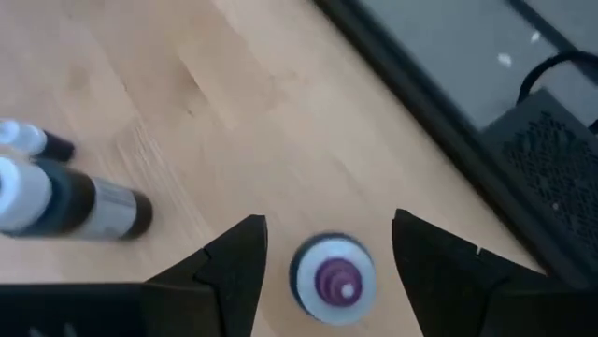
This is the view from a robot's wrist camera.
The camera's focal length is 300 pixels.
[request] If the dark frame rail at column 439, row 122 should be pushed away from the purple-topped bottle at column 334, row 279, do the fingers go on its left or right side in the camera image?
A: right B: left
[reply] B
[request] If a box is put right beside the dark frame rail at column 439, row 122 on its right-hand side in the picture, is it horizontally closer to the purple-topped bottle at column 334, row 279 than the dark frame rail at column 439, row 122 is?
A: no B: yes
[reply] A
